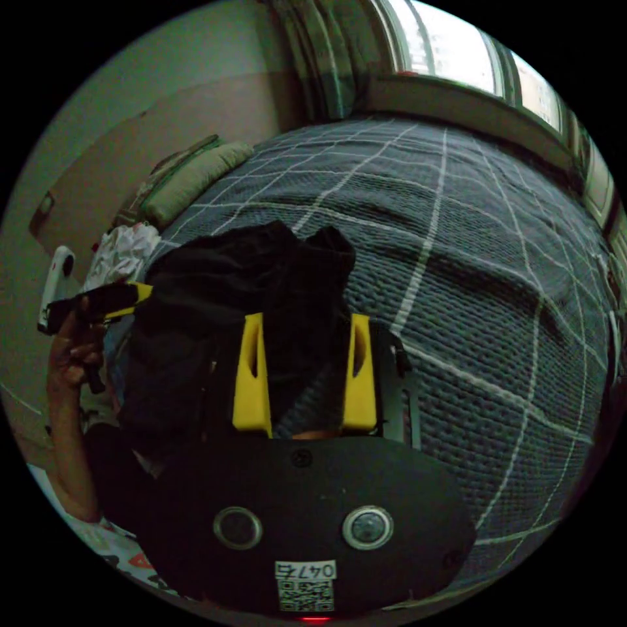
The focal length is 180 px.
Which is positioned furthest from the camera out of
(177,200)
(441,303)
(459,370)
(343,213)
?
(177,200)

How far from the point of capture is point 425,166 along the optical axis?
0.315 meters

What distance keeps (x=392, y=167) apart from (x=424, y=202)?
164 millimetres

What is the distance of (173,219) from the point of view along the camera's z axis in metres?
0.442

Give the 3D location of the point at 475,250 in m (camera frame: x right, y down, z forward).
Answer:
(0.226, -0.094, 0.191)

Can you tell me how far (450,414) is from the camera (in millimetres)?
124

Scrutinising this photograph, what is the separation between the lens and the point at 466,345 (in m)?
0.147

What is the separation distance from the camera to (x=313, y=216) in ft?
0.881

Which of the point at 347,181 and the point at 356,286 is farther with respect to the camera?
the point at 347,181

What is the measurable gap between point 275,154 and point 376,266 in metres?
0.716

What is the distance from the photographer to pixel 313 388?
0.159 meters

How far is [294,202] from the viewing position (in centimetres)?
29.8

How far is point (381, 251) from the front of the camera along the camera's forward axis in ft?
0.708

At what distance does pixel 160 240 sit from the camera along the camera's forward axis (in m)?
0.394

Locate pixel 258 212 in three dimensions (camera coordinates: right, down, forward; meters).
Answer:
(-0.110, -0.203, 0.314)

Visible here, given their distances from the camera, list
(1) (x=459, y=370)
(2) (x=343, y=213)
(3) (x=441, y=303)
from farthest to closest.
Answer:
(2) (x=343, y=213) > (3) (x=441, y=303) > (1) (x=459, y=370)

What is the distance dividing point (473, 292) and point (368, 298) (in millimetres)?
130

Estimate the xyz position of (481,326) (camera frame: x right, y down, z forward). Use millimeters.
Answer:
(178, 9, 150)

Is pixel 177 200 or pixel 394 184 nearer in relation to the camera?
pixel 394 184

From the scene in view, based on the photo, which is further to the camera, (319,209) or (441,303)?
(319,209)

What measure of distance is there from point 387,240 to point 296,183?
264 mm

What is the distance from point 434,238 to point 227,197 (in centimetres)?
49.9

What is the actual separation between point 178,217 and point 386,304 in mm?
663
